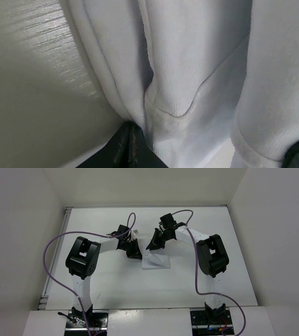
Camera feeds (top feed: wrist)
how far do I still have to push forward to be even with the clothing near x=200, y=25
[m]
0.031
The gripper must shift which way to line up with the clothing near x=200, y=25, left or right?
right
